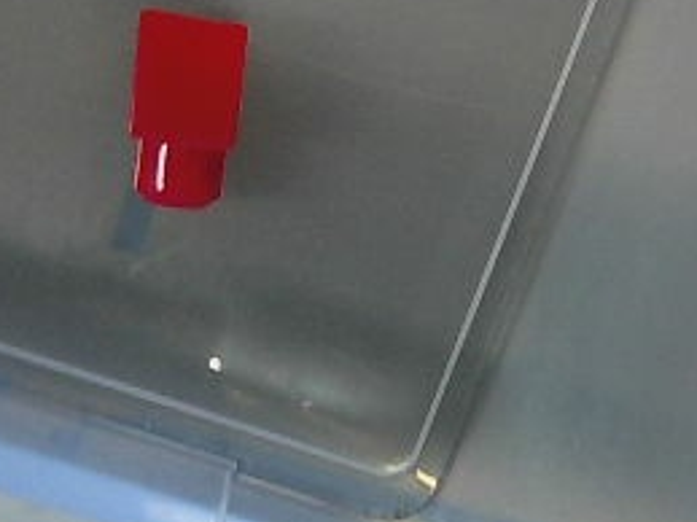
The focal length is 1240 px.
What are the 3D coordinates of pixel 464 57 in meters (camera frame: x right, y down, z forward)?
(0.037, -0.066, 0.400)

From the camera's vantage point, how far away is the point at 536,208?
40.9 cm

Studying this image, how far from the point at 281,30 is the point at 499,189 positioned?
3.43 inches

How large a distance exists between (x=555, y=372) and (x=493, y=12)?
11.7 centimetres

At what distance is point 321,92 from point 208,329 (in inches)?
3.32

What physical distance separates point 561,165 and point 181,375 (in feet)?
0.464

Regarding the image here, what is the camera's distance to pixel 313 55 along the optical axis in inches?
15.57

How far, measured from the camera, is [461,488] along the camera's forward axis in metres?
0.414

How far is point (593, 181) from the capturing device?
0.401 metres

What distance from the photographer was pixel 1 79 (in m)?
0.387

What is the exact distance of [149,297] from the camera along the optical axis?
401 millimetres

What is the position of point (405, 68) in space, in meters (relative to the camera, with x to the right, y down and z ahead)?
(0.018, -0.062, 0.399)

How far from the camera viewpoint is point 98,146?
15.46 inches

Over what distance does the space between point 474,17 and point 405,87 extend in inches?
1.25

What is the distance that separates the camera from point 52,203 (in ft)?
1.292

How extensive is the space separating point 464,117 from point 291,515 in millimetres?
140

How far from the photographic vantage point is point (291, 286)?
0.405m

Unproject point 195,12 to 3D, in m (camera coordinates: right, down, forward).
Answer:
(-0.047, -0.077, 0.390)
